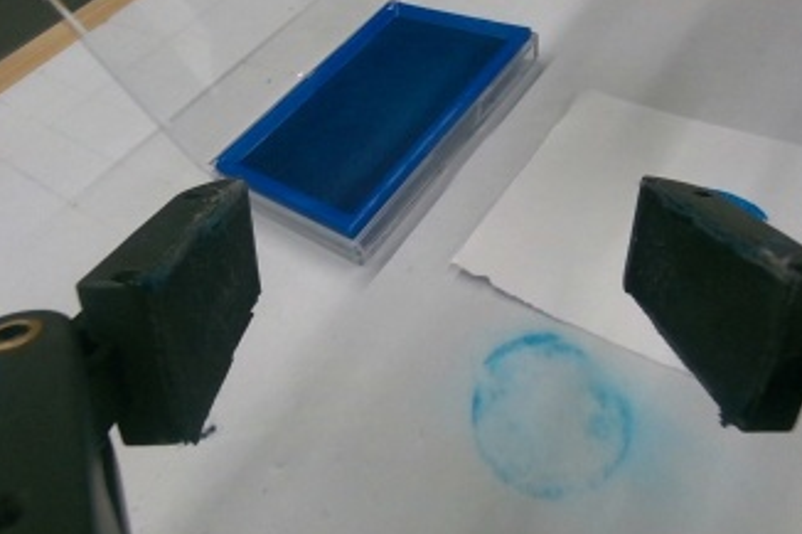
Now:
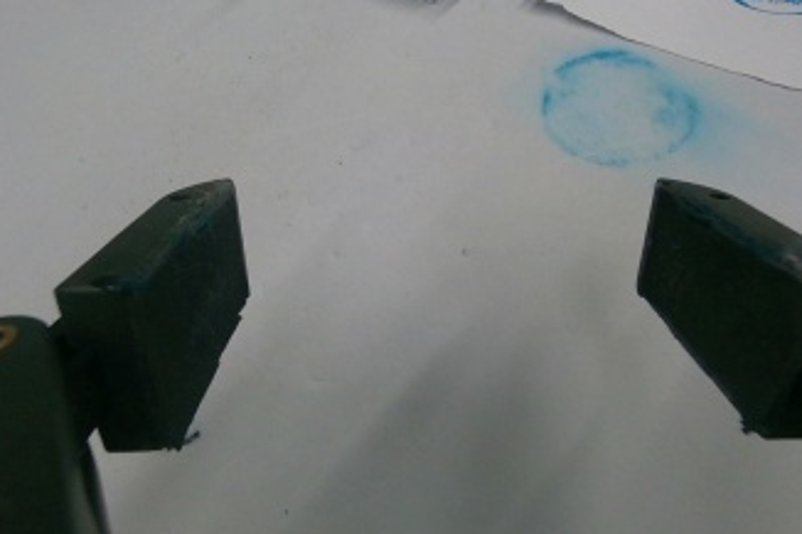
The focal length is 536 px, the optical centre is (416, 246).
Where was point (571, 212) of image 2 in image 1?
out of view
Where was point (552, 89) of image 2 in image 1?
[482, 388]
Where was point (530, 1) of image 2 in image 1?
[455, 269]
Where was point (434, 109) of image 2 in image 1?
[362, 414]
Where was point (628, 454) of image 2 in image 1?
out of view
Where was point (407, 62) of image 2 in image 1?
[334, 347]
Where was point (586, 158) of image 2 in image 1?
[519, 487]
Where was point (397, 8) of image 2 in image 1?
[325, 272]
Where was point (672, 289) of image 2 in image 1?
on the gripper
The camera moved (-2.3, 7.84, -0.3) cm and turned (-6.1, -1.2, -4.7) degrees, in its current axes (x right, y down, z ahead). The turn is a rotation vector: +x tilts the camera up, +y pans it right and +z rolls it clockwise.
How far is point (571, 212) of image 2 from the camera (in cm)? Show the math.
In image 1: out of view, so can't triangulate
Depth ≈ 14.7 cm
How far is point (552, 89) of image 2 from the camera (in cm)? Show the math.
In image 1: (482, 388)
Lens distortion: small
Corrected for the turn = (482, 388) rotated by (6.1, 1.2, 4.7) degrees = (482, 334)
Shift in y = 334 − 89 = 245 px
Pixels from centre = 334 − 246 = 88 px
Depth = (focal length × move down − pixels from centre × move ahead) ÷ shift = (536 × 7.84 − 88 × (-0.3)) ÷ 245 = (4202.24 − (-26.4)) ÷ 245 = 4228.64 ÷ 245 = 17.3 cm
